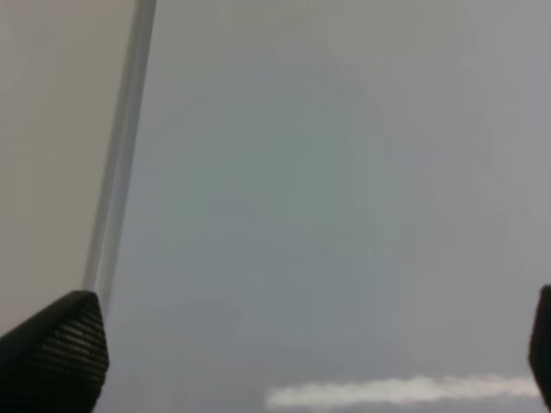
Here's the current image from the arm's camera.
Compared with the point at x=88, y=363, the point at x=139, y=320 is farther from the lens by 0.33 m.
